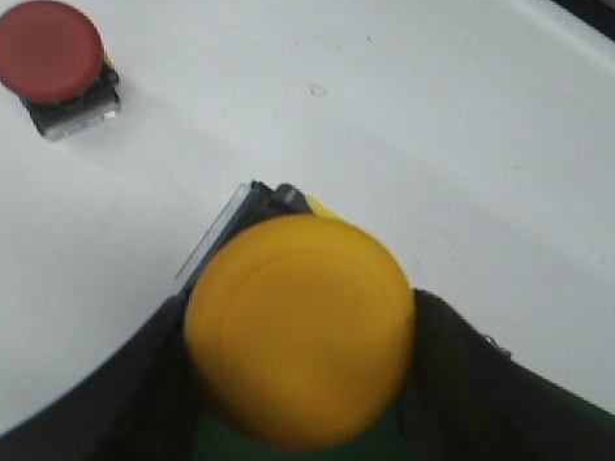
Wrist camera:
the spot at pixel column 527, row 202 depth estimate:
34.2 cm
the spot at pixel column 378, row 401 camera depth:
11.0 cm
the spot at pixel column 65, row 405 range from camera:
8.3 cm
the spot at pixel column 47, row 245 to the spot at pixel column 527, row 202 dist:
24.0 cm
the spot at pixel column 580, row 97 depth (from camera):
35.3 cm
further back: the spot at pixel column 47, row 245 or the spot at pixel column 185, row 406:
the spot at pixel column 47, row 245
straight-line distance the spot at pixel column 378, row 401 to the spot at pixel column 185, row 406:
3.3 cm
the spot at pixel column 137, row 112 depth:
30.1 cm
